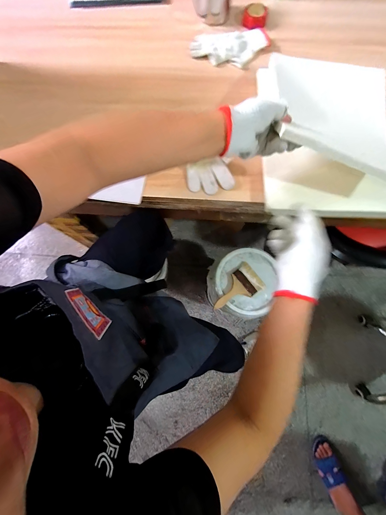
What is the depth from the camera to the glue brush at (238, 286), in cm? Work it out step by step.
Edges: (213, 308), (255, 273)
True span parallel to the image plane ≈ 19.4 cm
Span in pixels = √((255 − 213)² + (308 − 273)²) = 55 px
Focal length ≈ 210 px
Depth = focal length × true span ÷ span in pixels = 210 × 19.4 ÷ 55 = 74.1 cm
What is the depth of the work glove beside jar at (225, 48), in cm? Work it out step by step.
Edges: (190, 53), (270, 44)
True span parallel to the image plane ≈ 21.1 cm
Span in pixels = √((270 − 190)² + (53 − 44)²) = 81 px
Depth = focal length × true span ÷ span in pixels = 210 × 21.1 ÷ 81 = 54.7 cm
